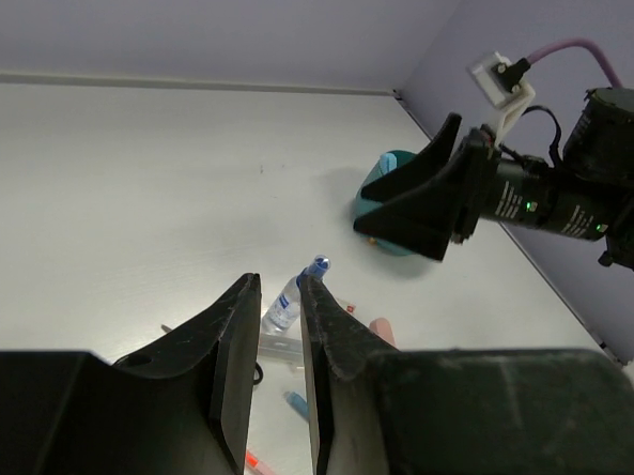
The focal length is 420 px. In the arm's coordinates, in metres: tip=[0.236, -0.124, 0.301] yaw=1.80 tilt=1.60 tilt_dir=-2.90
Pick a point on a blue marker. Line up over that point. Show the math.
Blue marker: pixel (295, 399)
Spot straight below the gripper: (161, 461)
Offset right in the image: about 0.123 m
Offset up in the image: about 0.068 m
Image right, in the arm's axes = (cos(yaw), sin(yaw)) = (cos(1.80), sin(1.80)) = (-0.227, 0.974)
Image up, in the arm's axes = (-sin(yaw), cos(yaw)) = (-0.974, -0.227)
Move = offset right * image right + offset up * image up = 0.123 * (-0.227, 0.974) + 0.068 * (-0.974, -0.227) = (-0.094, 0.104) m
Goal = tip + move = (0.236, -0.124) + (-0.094, 0.104) = (0.142, -0.020) m
Length of the move = sqrt((-0.094)^2 + 0.104^2) = 0.140 m
Lined up to begin with (within 0.02 m)? 0.140 >= 0.02, so no
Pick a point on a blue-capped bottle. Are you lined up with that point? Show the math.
Blue-capped bottle: pixel (283, 311)
Spot straight below the gripper: (161, 461)
Offset right in the image: about 0.095 m
Offset up in the image: about 0.146 m
Image right, in the arm's axes = (cos(yaw), sin(yaw)) = (cos(1.80), sin(1.80)) = (-0.227, 0.974)
Image up, in the arm's axes = (-sin(yaw), cos(yaw)) = (-0.974, -0.227)
Move = offset right * image right + offset up * image up = 0.095 * (-0.227, 0.974) + 0.146 * (-0.974, -0.227) = (-0.164, 0.059) m
Goal = tip + move = (0.236, -0.124) + (-0.164, 0.059) = (0.072, -0.065) m
Length of the move = sqrt((-0.164)^2 + 0.059^2) = 0.174 m
Lined up (within 0.02 m)? 0.174 >= 0.02, so no
